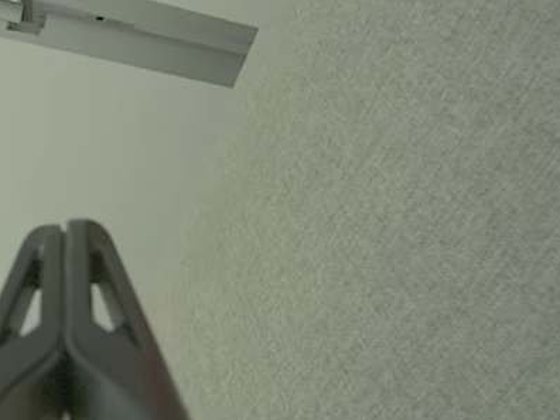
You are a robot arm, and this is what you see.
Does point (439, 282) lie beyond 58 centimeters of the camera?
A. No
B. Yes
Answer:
A.
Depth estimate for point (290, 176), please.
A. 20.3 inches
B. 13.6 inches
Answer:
B.
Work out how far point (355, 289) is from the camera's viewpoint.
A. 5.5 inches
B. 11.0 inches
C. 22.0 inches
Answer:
B.
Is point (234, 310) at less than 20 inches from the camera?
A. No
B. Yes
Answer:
B.
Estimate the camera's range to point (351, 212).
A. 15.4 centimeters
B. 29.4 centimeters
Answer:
B.
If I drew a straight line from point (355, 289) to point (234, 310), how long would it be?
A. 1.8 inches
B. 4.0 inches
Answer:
B.
